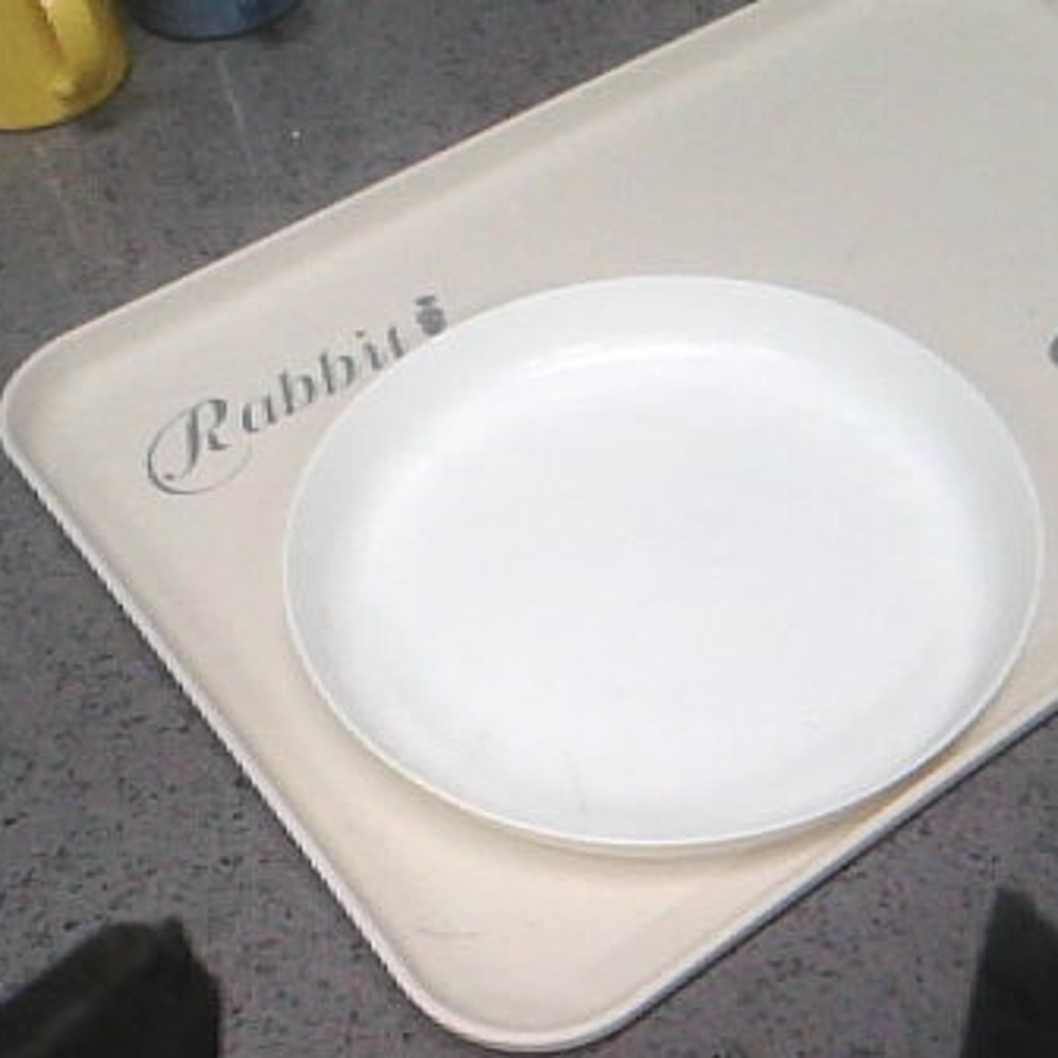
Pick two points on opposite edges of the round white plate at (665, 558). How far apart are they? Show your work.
Actual size ≈ 18.2 cm
Edge pixels: (284, 563), (1037, 563)
Size in pixels = 1037 − 284 = 753 px
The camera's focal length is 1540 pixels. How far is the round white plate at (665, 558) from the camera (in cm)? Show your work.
Distance from the camera = focal length × actual size ÷ size in pixels = 1540 × 18.2 ÷ 753 = 37.2 cm
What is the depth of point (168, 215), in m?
0.50
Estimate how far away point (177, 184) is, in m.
0.51
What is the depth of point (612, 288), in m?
0.43
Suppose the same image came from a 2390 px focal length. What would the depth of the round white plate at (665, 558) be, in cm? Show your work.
Distance from the camera = focal length × actual size ÷ size in pixels = 2390 × 18.2 ÷ 753 = 57.8 cm
